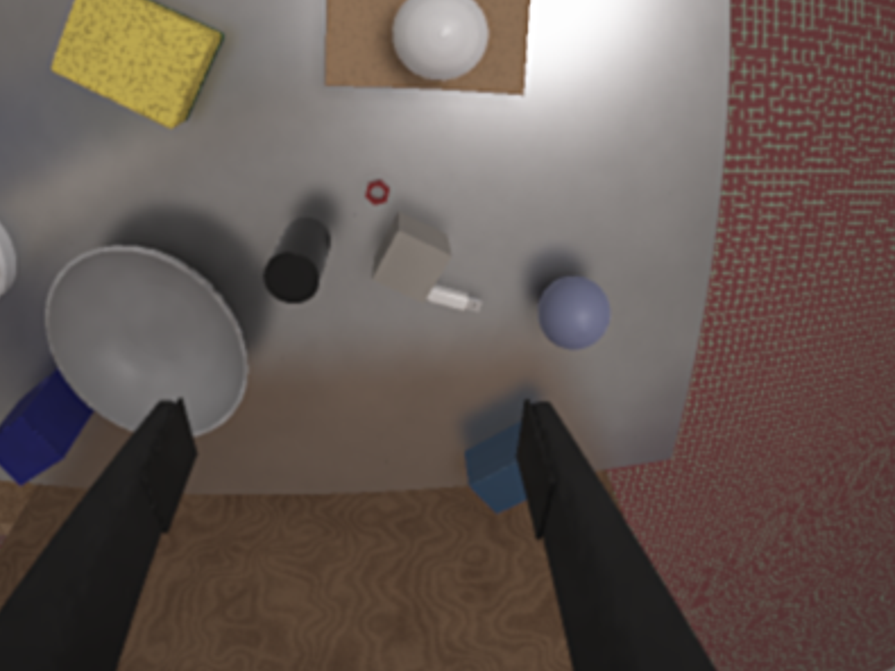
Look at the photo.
> I need to line up with the sponge @ (137, 51). How far sideways? Answer in cm.
Left 16.4 cm.
> In the gripper frame, what is the left/right and up/down move toward the ball @ (440, 32)? Answer in cm.
Right 3.5 cm / up 7.8 cm.
> The cylinder @ (297, 261) — depth? Answer in cm.
35.8 cm.
> What is the distance that the fingertips are from the plug @ (454, 298)? Answer in cm.
31.9 cm.
> Forward gap along the gripper's axis between gripper tips and the ball @ (574, 313)? Answer in cm.
24.9 cm.
> In this image, is the cube @ (411, 257) less than 56 cm from the tips of the fingers? Return a boolean.
True
> How far to the left or right of where the gripper is pointing is the cylinder @ (297, 261)? Answer in cm.
Left 5.3 cm.
> From the tips of the fingers, how far is it to the nut @ (381, 198)? Answer in cm.
30.0 cm.
